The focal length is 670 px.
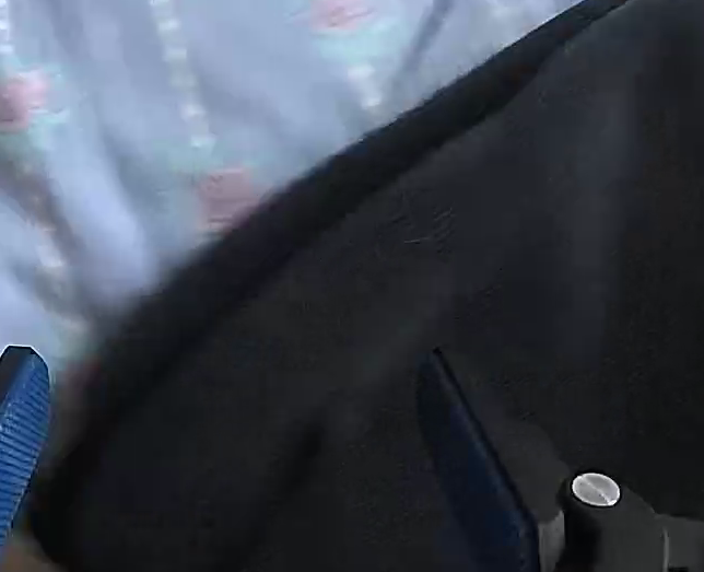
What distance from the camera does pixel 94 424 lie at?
6.91 inches

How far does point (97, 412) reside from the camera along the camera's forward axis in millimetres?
176

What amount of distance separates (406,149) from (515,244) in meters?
0.045

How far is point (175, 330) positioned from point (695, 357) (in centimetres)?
14.4

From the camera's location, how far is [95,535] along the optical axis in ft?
0.531

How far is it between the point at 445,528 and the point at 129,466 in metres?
0.081

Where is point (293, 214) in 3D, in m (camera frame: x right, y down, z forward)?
(-0.016, -0.020, 0.187)

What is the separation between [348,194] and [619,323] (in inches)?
3.32

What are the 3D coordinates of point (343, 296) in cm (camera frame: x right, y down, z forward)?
(-0.2, 0.3, 16.9)

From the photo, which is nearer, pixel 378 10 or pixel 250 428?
pixel 250 428

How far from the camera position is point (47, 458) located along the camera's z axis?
0.173 m

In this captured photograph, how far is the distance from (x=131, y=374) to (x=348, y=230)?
0.071 metres

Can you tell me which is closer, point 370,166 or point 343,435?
point 343,435

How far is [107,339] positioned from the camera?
0.177 meters

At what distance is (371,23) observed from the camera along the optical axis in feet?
0.637

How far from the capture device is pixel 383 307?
16.8cm

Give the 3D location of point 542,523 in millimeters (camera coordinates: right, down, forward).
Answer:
(24, 29, 75)

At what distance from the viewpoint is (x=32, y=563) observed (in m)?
0.170

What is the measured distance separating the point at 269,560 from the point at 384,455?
0.038 metres

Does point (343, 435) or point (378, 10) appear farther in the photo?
point (378, 10)

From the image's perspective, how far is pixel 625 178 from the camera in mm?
179
